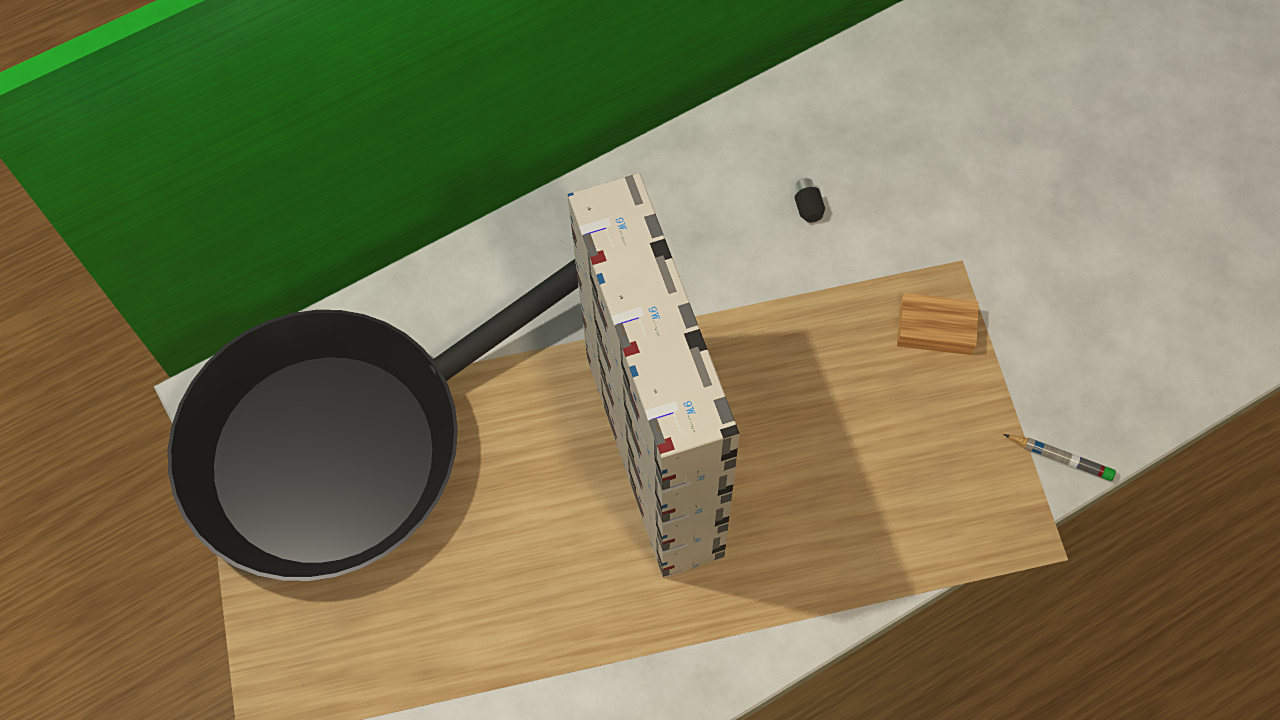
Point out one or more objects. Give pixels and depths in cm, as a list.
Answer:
- pan (325, 437): 127.7 cm
- pen (1064, 457): 125.2 cm

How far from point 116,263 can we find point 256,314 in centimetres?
22.3

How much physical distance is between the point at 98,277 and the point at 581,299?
1.687ft

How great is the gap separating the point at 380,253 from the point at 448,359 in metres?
0.419

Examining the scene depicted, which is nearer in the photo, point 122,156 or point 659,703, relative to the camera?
point 659,703

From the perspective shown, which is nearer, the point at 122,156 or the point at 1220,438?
the point at 122,156

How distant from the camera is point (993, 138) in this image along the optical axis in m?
1.393

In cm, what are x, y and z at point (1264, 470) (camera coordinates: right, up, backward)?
(89.3, -15.8, -213.1)

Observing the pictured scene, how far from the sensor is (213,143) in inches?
52.54

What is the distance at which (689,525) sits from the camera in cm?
111.7

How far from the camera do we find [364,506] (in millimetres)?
1251

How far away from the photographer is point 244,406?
1.290 meters

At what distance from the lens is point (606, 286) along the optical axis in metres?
1.015

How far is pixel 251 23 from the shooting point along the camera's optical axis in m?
1.234

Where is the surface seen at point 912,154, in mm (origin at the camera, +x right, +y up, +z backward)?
(254, 191, -1387)

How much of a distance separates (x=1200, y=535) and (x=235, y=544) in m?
1.421

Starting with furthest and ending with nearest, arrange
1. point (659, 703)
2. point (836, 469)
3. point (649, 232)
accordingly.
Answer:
point (836, 469) > point (659, 703) > point (649, 232)

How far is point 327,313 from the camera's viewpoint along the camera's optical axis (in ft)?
4.200
